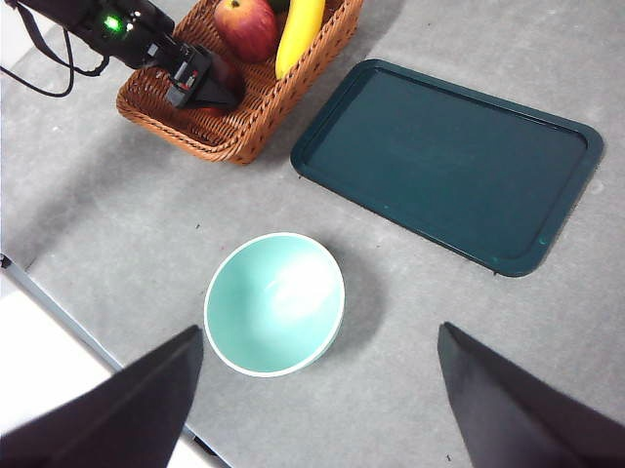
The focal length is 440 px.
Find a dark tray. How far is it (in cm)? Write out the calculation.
Position in the image: (482, 173)
Edge pixels: (332, 96), (568, 212)
Size in the image = sqrt((568 - 332)^2 + (212 - 96)^2) = 263 px
Physical size ≈ 26.7 cm
Distance from the camera = focal length * physical size / size in the image = 440 * 26.7 / 263 = 44.7 cm
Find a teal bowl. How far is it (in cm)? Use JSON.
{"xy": [274, 302], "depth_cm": 41.3}
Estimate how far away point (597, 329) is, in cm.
33.8
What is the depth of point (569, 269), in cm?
36.1
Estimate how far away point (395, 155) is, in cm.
44.6
